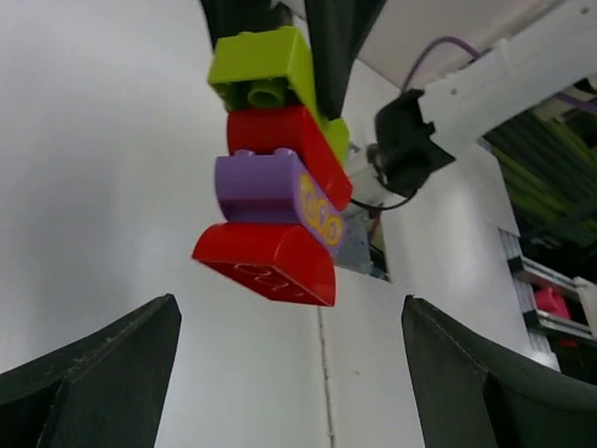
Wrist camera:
I need to know if the spot at pixel 230,76 is closer than 0.3 meters to the camera.
=> yes
What's the depth to the spot at pixel 16,206?
=> Roughly 0.345 meters from the viewpoint.
I want to know how far the spot at pixel 512,10 is from the camera.
=> Approximately 0.740 meters.
I need to know which is nearer the camera, the spot at pixel 474,72 or the spot at pixel 34,313.
=> The spot at pixel 34,313 is closer.
Kindly provide the distance between the spot at pixel 512,10 and the spot at pixel 230,76.
=> Around 0.729 meters.
depth of the spot at pixel 278,346
=> I'd estimate 0.451 meters.
How far away does the spot at pixel 596,381 sit from the point where this was shot?
=> 0.934 meters, roughly.
